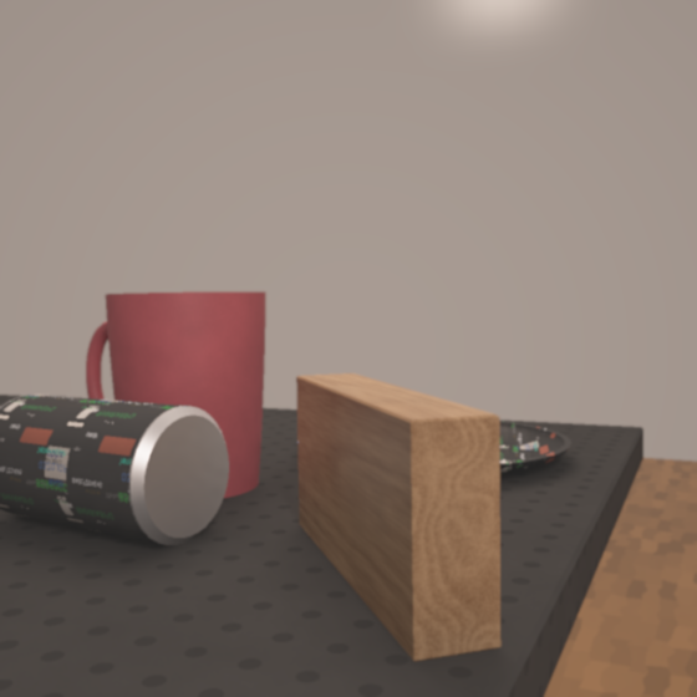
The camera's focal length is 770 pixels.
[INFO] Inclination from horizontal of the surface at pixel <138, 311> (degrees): 89°
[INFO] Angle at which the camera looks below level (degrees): 4°
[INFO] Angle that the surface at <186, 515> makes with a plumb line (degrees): 0°
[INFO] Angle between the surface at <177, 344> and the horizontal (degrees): 87°
